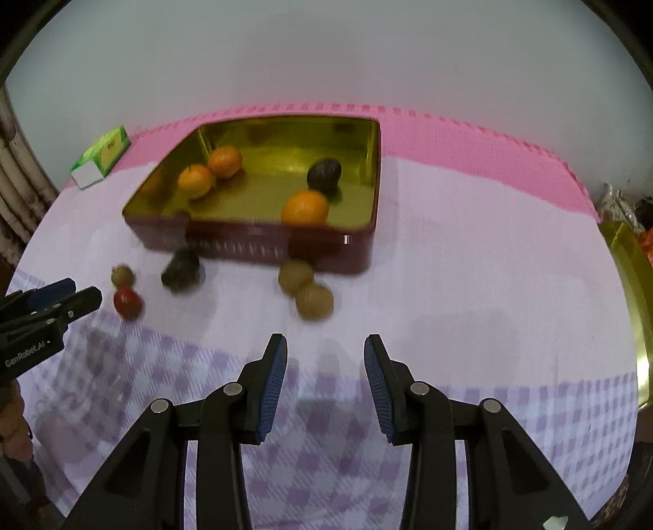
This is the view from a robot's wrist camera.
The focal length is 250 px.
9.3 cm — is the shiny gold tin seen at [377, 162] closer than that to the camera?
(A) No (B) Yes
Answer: (A) No
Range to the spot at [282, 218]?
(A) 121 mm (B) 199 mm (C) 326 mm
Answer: (B) 199 mm
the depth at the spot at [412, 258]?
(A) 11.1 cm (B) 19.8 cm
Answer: (B) 19.8 cm
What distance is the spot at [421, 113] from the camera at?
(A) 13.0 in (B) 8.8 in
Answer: (A) 13.0 in
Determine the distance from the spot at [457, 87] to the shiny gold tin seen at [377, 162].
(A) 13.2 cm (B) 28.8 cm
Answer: (B) 28.8 cm
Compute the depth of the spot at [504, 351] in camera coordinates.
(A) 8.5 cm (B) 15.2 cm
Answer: (B) 15.2 cm
